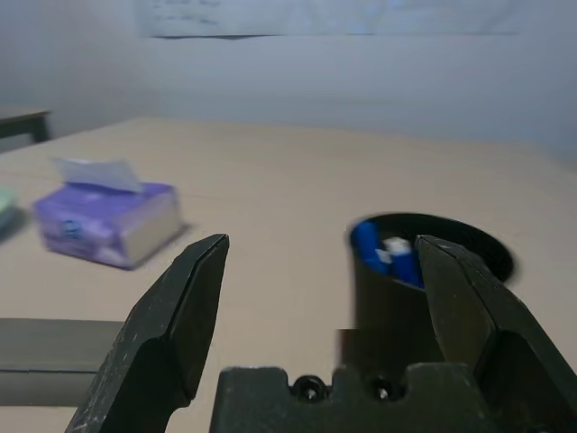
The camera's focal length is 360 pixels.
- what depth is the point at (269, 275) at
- 35.8 cm.
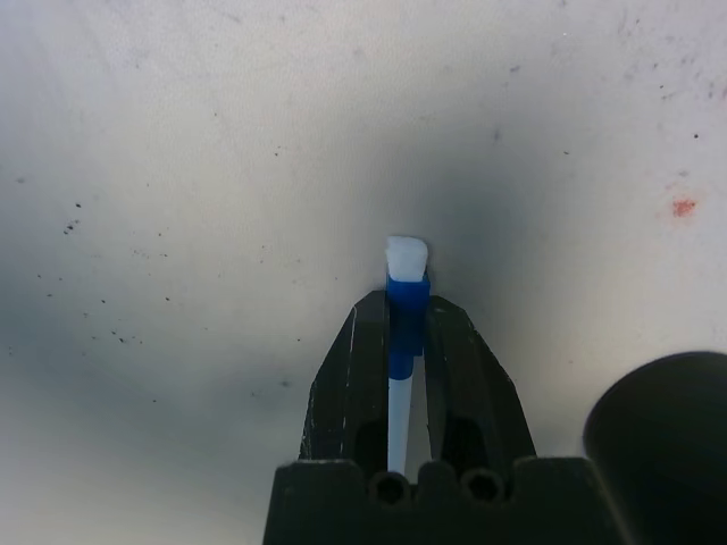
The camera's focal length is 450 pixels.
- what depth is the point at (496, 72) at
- 10.5 cm.
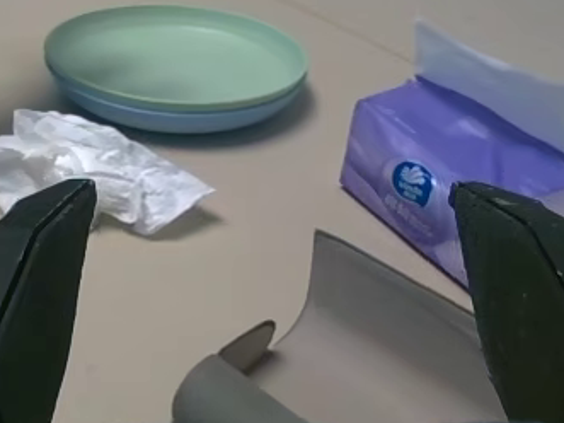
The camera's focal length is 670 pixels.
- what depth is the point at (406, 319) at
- 27.0 cm.
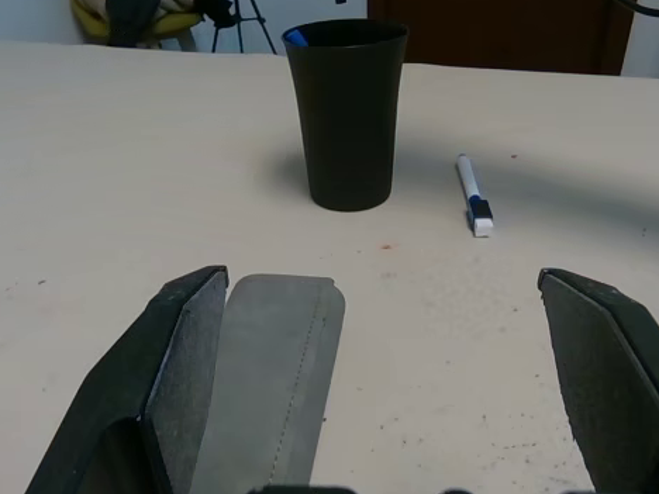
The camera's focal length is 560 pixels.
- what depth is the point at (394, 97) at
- 35.9 cm.
